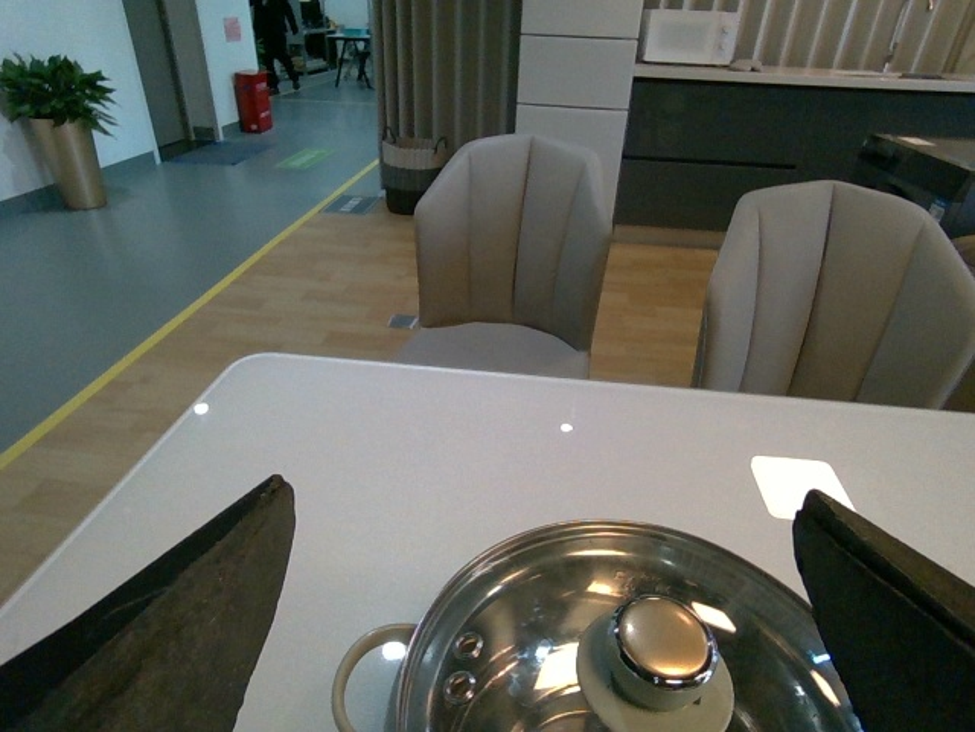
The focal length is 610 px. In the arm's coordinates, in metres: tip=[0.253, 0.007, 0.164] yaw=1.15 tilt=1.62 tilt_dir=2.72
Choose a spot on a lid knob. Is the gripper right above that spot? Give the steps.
Lid knob: pixel (663, 642)
Where the gripper would land: below the image
Offset right in the image: about 0.074 m
Offset up in the image: about 0.100 m
Image right, in the arm's axes = (cos(yaw), sin(yaw)) = (cos(1.15), sin(1.15)) = (0.408, 0.913)
Image up, in the arm's axes = (-sin(yaw), cos(yaw)) = (-0.913, 0.408)
Move = offset right * image right + offset up * image up = 0.074 * (0.408, 0.913) + 0.100 * (-0.913, 0.408) = (-0.061, 0.108) m
Goal = tip + move = (0.253, 0.007) + (-0.061, 0.108) = (0.192, 0.115) m
Length of the move = sqrt((-0.061)^2 + 0.108^2) = 0.124 m
Lined up (within 0.02 m)? 0.124 >= 0.02, so no
